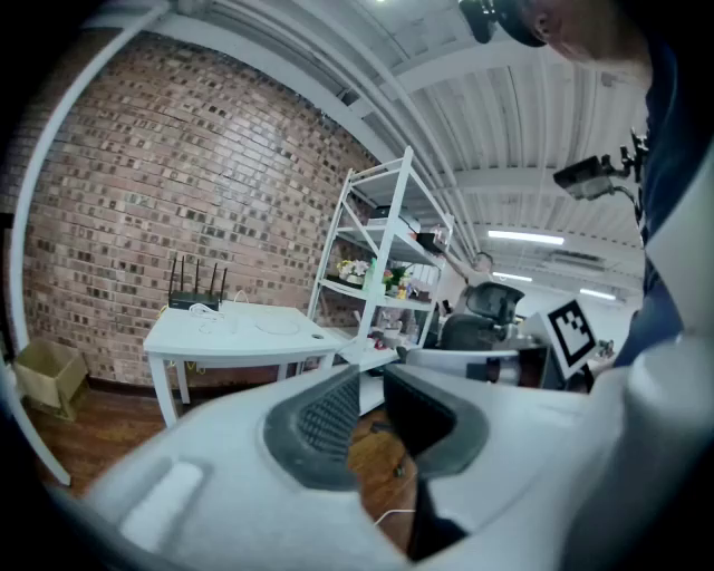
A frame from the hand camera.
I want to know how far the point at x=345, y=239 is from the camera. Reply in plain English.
Maybe 1.42 metres.

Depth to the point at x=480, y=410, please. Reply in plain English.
That's 0.04 metres.

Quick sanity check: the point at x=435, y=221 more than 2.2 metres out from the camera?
no

